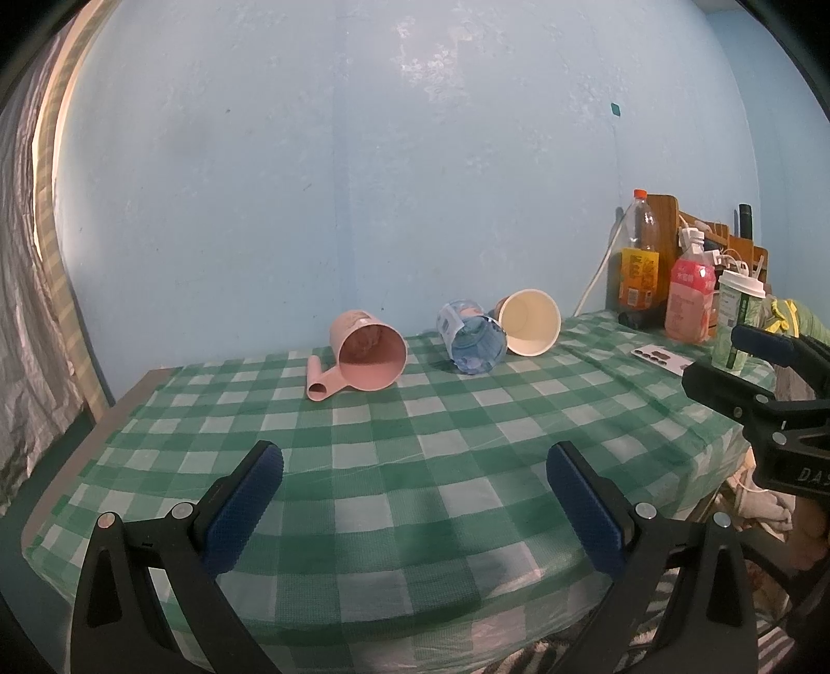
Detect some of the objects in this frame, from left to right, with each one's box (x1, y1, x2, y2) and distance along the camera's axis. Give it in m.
1. pink plastic cup: [307, 311, 407, 401]; 0.391 m
2. blue transparent plastic container: [436, 300, 507, 375]; 0.354 m
3. cream paper cup: [494, 289, 561, 357]; 0.433 m
4. wooden organizer: [647, 193, 769, 304]; 0.447 m

